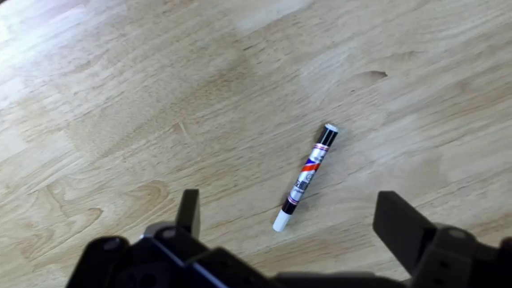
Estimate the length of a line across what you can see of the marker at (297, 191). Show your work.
True size ≈ 14.6 cm
Endpoints: (277, 231), (333, 125)
Size in pixels = sqrt((333 - 277)^2 + (231 - 125)^2) = 120 px
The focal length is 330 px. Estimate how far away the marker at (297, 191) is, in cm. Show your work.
Depth = focal length * true size / size in pixels = 330 * 14.6 / 120 = 40.1 cm
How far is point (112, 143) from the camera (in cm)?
39.1
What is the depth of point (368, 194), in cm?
39.8
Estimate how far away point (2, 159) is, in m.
0.406
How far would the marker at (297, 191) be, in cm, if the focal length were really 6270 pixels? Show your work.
Depth = focal length * true size / size in pixels = 6270 * 14.6 / 120 = 762.9 cm
